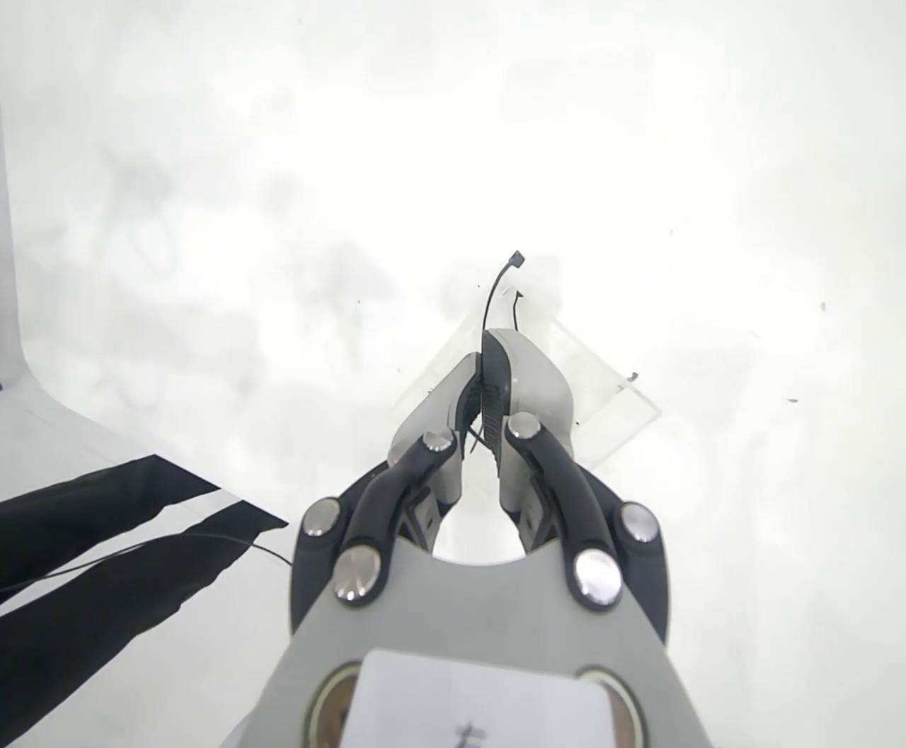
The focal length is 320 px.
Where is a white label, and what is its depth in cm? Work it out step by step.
Position in the image: (410, 700)
Edge pixels: (353, 698), (608, 698)
Apparent size = 608 - 353 = 255 px
True size: about 3.7 cm
Distance = focal length * true size / apparent size = 320 * 3.7 / 255 = 4.6 cm
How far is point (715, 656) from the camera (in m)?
0.20
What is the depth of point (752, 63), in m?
0.14
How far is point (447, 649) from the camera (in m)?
0.05
